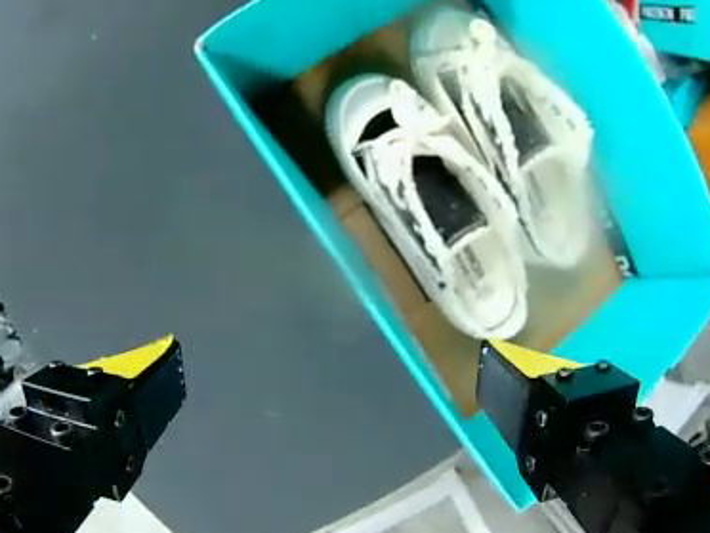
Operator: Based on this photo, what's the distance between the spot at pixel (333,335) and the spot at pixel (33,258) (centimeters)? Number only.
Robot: 34
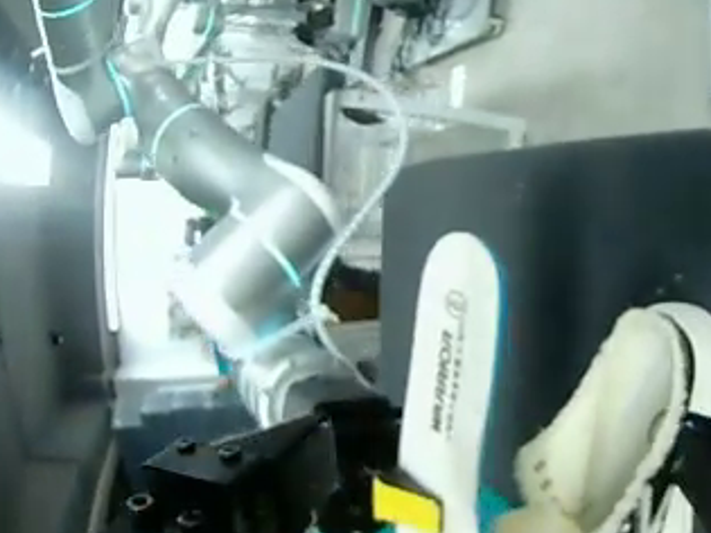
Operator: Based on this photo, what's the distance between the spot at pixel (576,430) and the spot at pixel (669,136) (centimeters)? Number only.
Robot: 21
